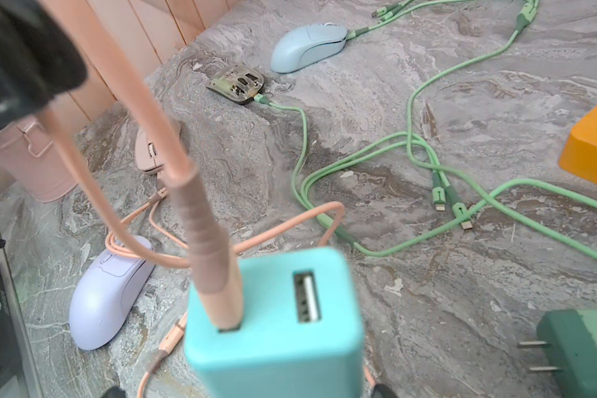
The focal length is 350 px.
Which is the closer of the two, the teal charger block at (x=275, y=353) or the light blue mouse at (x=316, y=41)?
The teal charger block, it seems.
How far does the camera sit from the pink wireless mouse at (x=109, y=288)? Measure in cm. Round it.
About 32 cm from the camera.
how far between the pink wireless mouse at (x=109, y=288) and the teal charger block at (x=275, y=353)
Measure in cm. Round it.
Around 28 cm.
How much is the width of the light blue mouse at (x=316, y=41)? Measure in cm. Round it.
Maybe 5 cm.
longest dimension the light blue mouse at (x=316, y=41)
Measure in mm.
Looks like 107 mm.
